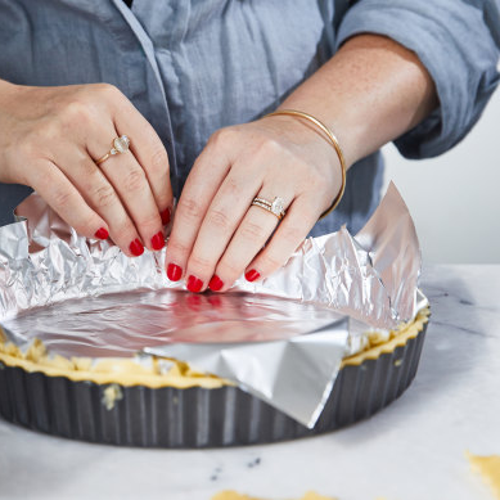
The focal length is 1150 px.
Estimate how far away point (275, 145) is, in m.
0.656
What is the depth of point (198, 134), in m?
0.788
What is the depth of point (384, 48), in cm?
76.8
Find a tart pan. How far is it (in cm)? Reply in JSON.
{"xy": [171, 404], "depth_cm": 52.8}
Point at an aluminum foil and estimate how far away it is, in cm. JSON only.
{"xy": [167, 316], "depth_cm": 65.2}
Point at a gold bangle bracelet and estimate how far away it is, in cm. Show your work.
Location: (332, 142)
Edge pixels: (301, 111), (342, 197)
Apparent size = √((342 − 301)² + (197 − 111)²) = 95 px
Physical size ≈ 5.8 cm
Depth = focal length × physical size / apparent size = 1150 × 5.8 / 95 = 70.2 cm
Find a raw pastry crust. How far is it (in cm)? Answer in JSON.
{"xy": [122, 364], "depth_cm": 52.8}
